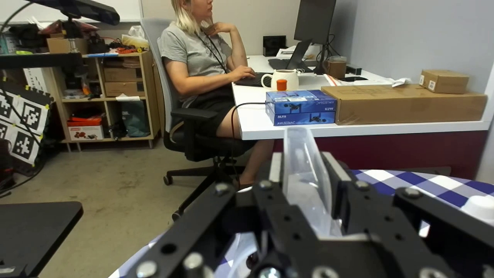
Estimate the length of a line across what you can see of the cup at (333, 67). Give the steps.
True span ≈ 9.3 cm
Edge pixels: (326, 67), (345, 67)
Apparent span = 345 − 326 = 19 px
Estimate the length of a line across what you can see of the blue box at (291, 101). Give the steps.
True span ≈ 20.8 cm
Edge pixels: (266, 103), (336, 100)
Apparent span = √((336 − 266)² + (103 − 100)²) = 70 px
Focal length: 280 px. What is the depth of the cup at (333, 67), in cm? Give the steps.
Depth = focal length × true span ÷ apparent span = 280 × 9.3 ÷ 19 = 137.1 cm
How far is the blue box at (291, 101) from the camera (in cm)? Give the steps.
Depth = focal length × true span ÷ apparent span = 280 × 20.8 ÷ 70 = 83.2 cm
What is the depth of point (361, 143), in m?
0.896
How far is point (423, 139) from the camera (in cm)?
90.3
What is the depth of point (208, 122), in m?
1.300
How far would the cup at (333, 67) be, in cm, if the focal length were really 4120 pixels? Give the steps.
Depth = focal length × true span ÷ apparent span = 4120 × 9.3 ÷ 19 = 2016.6 cm
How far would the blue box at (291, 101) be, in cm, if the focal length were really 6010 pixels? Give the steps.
Depth = focal length × true span ÷ apparent span = 6010 × 20.8 ÷ 70 = 1785.8 cm
